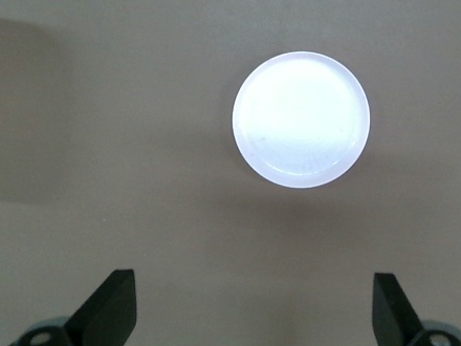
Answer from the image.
[request] Could you tell me the width of the pale pink plate at (302, 120)? Answer in a sentence.
[reply] That'd be about 187 mm.
